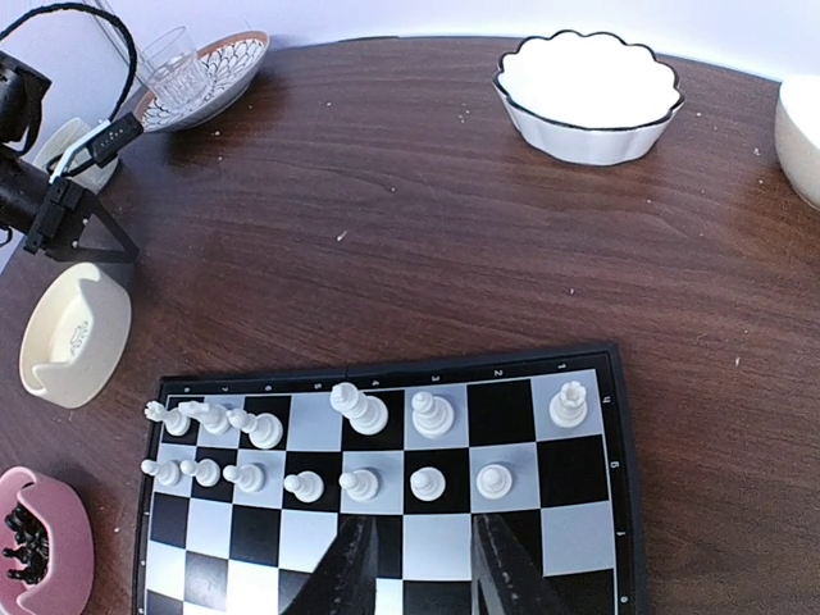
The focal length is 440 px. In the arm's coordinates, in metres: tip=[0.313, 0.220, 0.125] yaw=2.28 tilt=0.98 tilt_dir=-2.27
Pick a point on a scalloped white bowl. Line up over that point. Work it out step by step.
Scalloped white bowl: at (591, 99)
Spot straight below the gripper: (474, 538)
Gap right in the image ≈ 0.121 m
Gap up in the image ≈ 0.298 m
Image right, in the arm's axes = (cos(yaw), sin(yaw)) = (cos(2.28), sin(2.28)) = (-0.651, 0.759)
Image up, in the arm's axes = (-sin(yaw), cos(yaw)) = (-0.759, -0.651)
Move = gap right * image right + gap up * image up = 0.121 * (-0.651, 0.759) + 0.298 * (-0.759, -0.651) = (-0.305, -0.102) m
New position = tip + move = (0.313, 0.220) + (-0.305, -0.102) = (0.008, 0.118) m
Distance to move = sqrt((-0.305)^2 + (-0.102)^2) = 0.322 m
Lined up to begin with (within 0.02 m)? 0.322 >= 0.02, so no
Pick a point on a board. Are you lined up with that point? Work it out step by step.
Board: at (221, 550)
Spot straight below the gripper: (474, 538)
Gap right in the image ≈ -0.134 m
Gap up in the image ≈ -0.014 m
Image right, in the arm's axes = (cos(yaw), sin(yaw)) = (cos(2.28), sin(2.28)) = (-0.651, 0.759)
Image up, in the arm's axes = (-sin(yaw), cos(yaw)) = (-0.759, -0.651)
Move = gap right * image right + gap up * image up = -0.134 * (-0.651, 0.759) + (-0.014) * (-0.759, -0.651) = (0.098, -0.093) m
New position = tip + move = (0.313, 0.220) + (0.098, -0.093) = (0.411, 0.127) m
Distance to move = sqrt(0.098^2 + (-0.093)^2) = 0.135 m
Lined up (within 0.02 m)? 0.135 >= 0.02, so no
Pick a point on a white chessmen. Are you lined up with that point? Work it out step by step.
White chessmen: at (365, 410)
Spot straight below the gripper: (474, 538)
Gap right in the image ≈ -0.046 m
Gap up in the image ≈ 0.060 m
Image right, in the arm's axes = (cos(yaw), sin(yaw)) = (cos(2.28), sin(2.28)) = (-0.651, 0.759)
Image up, in the arm's axes = (-sin(yaw), cos(yaw)) = (-0.759, -0.651)
Move = gap right * image right + gap up * image up = -0.046 * (-0.651, 0.759) + 0.060 * (-0.759, -0.651) = (-0.016, -0.074) m
New position = tip + move = (0.313, 0.220) + (-0.016, -0.074) = (0.297, 0.146) m
Distance to move = sqrt((-0.016)^2 + (-0.074)^2) = 0.076 m
Lined up (within 0.02 m)? 0.076 >= 0.02, so no
